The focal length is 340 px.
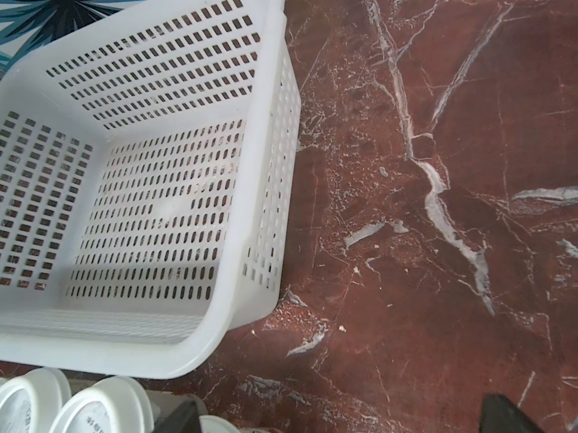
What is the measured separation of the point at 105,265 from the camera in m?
0.383

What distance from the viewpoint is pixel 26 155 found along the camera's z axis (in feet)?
1.330

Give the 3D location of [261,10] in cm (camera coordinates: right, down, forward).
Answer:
(-1.9, -14.9, 27.0)

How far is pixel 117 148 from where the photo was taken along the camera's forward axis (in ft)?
1.460

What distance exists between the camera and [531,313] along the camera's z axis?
183mm

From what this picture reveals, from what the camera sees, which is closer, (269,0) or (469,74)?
(269,0)

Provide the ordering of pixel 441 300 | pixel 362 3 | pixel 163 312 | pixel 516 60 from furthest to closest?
pixel 362 3 > pixel 163 312 > pixel 516 60 > pixel 441 300

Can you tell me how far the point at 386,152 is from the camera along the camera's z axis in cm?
26.8

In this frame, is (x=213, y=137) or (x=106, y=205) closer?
(x=213, y=137)

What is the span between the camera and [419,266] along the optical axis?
226 mm

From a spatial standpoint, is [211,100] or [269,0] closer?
[269,0]

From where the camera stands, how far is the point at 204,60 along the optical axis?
1.079ft

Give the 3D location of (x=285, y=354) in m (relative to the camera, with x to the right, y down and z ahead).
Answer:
(-0.001, 0.095, 0.255)

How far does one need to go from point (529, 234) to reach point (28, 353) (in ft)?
1.024

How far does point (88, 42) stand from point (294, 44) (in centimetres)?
19.4

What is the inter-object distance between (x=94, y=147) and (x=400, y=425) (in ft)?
1.432

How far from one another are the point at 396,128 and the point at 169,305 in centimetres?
24.3

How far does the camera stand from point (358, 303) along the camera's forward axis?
0.783 ft

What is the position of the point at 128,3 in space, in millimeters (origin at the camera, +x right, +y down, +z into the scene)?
(-243, -309, 573)

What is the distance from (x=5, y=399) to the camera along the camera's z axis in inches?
10.65

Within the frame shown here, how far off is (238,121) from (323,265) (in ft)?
0.573

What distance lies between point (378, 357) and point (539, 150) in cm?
17.1

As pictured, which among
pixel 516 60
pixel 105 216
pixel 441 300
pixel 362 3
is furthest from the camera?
pixel 105 216
